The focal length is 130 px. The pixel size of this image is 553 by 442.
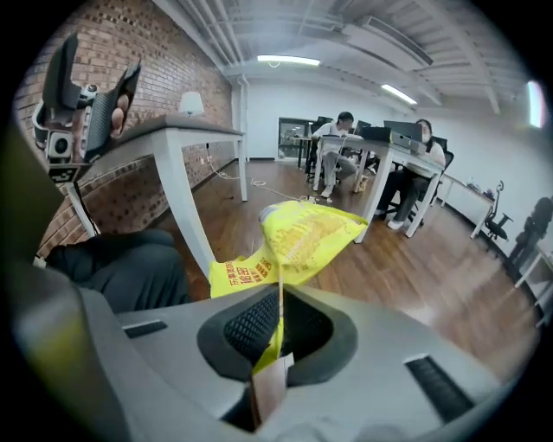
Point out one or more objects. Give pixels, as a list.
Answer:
- wrapper [303, 239]

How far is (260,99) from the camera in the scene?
2823 mm

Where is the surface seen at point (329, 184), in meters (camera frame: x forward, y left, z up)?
(1.633, -0.704, 0.485)

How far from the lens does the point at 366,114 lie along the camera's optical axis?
9.723 feet

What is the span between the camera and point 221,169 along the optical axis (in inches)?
110.37

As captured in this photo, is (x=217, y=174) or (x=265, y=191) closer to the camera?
(x=265, y=191)

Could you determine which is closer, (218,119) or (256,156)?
(218,119)

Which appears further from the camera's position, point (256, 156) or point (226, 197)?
point (256, 156)

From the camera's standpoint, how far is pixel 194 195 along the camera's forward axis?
5.479ft

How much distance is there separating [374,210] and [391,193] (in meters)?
0.753

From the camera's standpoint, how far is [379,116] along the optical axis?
2.930 m

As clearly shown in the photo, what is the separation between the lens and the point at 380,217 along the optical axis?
128.6cm

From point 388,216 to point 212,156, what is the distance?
3.051 metres

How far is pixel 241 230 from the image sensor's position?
1064 millimetres

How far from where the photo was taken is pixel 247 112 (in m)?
2.994

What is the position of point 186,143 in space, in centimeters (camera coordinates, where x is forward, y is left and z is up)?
(28.3, 24.7, 21.2)

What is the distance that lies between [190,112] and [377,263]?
1.824 metres

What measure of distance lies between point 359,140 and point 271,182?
4.981ft
